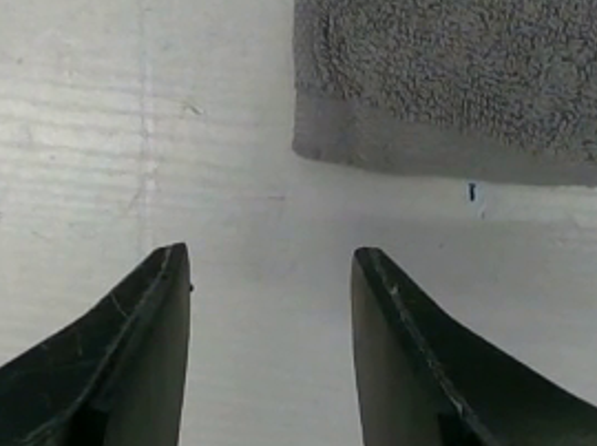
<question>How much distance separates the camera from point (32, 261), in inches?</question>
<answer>8 in</answer>
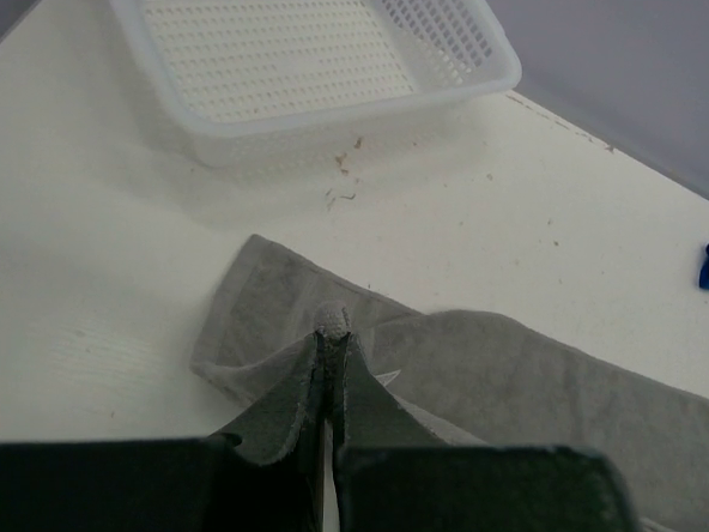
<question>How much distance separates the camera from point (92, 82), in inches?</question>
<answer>16 in</answer>
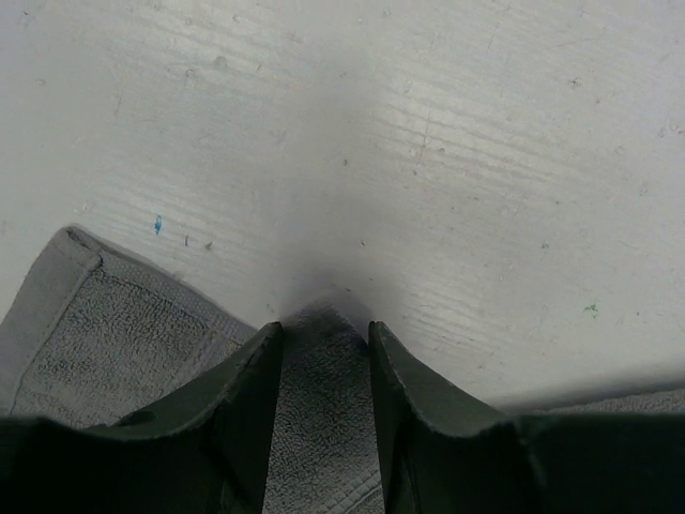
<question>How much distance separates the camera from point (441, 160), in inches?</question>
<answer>5 in</answer>
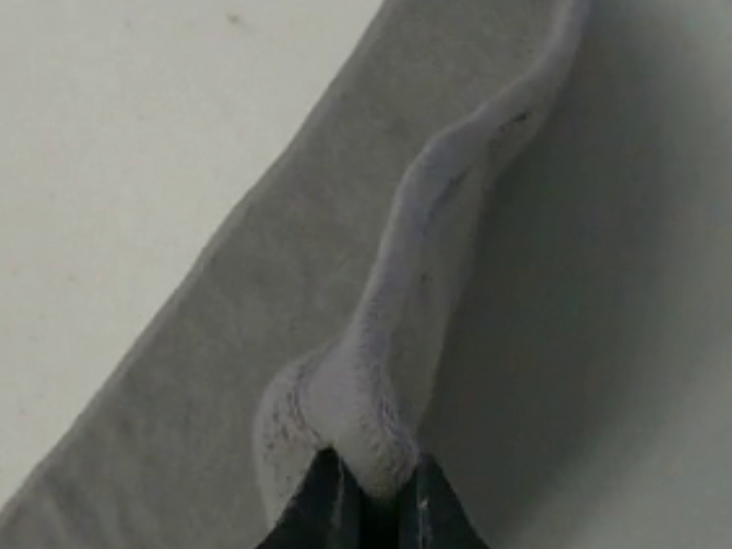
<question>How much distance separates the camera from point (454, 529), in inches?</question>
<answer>4 in</answer>
